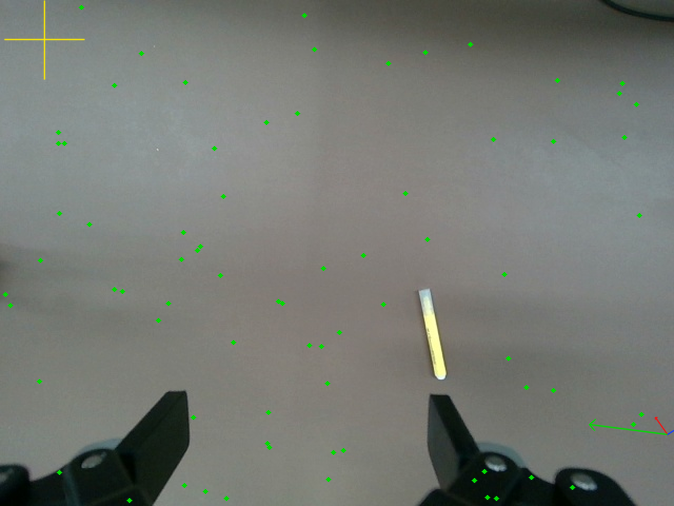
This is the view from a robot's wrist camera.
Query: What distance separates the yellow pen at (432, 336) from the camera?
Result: around 57.9 cm
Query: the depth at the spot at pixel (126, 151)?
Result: around 55.4 cm
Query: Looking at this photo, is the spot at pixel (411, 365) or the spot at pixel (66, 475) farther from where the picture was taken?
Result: the spot at pixel (411, 365)
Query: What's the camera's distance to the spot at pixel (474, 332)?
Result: around 58.0 cm
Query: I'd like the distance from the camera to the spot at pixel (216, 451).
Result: around 59.9 cm
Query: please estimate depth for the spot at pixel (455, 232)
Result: around 56.5 cm
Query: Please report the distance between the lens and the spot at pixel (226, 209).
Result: around 56.2 cm
